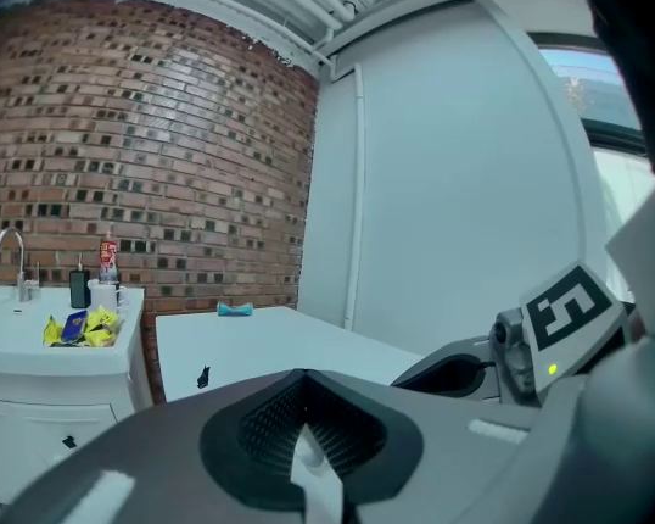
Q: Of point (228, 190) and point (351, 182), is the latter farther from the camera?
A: yep
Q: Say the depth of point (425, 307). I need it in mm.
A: 669
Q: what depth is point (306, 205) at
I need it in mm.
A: 1142
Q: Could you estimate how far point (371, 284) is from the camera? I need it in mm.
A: 826
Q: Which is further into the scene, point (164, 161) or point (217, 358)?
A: point (164, 161)
